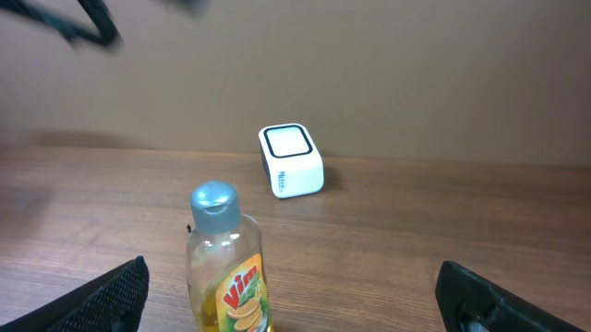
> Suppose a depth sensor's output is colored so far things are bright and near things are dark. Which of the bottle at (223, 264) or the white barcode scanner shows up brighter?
The white barcode scanner
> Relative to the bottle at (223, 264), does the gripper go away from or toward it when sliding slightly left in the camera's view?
Toward
